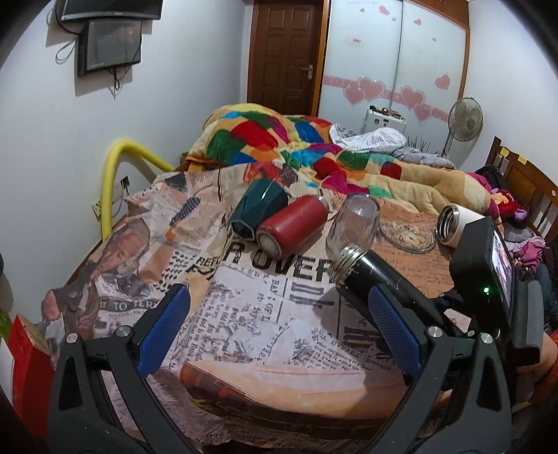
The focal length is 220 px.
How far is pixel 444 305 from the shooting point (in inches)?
6.60

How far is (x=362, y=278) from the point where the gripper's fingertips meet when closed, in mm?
106

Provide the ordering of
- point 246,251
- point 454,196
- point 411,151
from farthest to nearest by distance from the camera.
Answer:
point 411,151 → point 454,196 → point 246,251

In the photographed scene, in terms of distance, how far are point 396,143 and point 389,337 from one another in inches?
39.55

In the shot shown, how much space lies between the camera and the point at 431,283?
0.908ft

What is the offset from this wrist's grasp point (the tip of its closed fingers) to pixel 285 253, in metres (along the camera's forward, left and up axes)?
(0.154, -0.008, -0.003)

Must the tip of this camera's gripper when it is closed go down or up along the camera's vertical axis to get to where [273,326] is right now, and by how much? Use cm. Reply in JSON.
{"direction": "down", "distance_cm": 8.5}

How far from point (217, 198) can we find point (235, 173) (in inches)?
3.69

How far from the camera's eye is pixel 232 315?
240mm

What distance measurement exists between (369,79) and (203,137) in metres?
1.77

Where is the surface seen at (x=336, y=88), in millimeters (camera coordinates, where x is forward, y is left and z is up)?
(1730, -551, 1327)

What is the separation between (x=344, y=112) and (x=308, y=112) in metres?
0.73

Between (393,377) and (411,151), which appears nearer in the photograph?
(393,377)

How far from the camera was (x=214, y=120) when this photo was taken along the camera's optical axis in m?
0.86

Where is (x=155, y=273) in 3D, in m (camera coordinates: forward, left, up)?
(0.353, 0.238, -0.093)

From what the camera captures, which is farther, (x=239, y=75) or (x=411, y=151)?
(x=239, y=75)

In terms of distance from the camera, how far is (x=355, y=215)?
0.27 metres

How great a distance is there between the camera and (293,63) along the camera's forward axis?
2.09m

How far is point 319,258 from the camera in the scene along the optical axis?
31.4 centimetres

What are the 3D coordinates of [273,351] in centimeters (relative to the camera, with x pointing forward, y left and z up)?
(20.9, 0.6, -14.1)

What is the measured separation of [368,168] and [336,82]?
1511 millimetres

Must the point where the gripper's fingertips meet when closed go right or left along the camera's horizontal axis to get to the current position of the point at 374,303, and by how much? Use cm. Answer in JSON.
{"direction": "right", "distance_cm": 5.2}

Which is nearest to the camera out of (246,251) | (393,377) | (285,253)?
(393,377)

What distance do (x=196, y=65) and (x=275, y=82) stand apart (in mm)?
1219

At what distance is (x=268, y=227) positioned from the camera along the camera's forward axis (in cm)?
27.9

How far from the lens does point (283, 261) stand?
0.31 m

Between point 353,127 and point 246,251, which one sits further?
point 353,127
